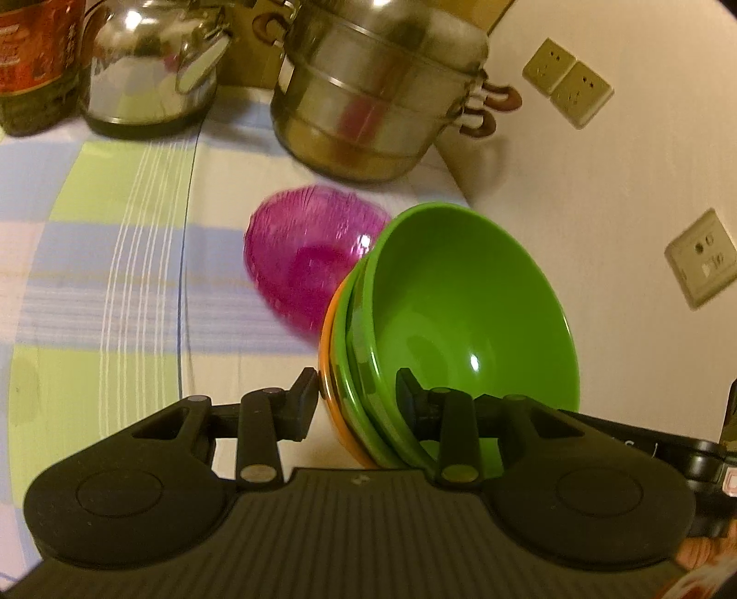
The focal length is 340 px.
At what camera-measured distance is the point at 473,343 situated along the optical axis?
22.0 cm

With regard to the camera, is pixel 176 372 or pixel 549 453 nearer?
pixel 549 453

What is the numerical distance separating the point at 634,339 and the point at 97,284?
0.618 meters

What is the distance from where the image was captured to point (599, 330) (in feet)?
1.260

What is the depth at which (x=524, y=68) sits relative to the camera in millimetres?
462

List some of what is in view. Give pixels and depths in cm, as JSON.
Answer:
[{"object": "checked tablecloth", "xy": [115, 258], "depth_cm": 29.0}, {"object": "shiny pot", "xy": [378, 88], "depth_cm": 36.1}, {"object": "pink bowl", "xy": [309, 258], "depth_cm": 37.6}]

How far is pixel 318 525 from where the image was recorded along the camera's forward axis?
47 mm

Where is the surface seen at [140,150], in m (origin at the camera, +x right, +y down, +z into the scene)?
(-0.301, -0.194, 0.371)

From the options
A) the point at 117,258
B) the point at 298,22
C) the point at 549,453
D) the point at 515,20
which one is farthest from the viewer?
the point at 515,20

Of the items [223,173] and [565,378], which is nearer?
[565,378]

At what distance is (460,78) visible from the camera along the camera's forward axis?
35.7 cm

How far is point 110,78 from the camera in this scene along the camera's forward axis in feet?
0.956

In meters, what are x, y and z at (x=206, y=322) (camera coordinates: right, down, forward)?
(-0.146, 0.028, 0.303)

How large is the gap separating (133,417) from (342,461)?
0.614 feet

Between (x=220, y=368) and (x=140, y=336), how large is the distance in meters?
0.083

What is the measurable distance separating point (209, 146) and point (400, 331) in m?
0.393

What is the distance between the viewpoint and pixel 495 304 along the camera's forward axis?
21.2 cm

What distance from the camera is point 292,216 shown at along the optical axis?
369 mm
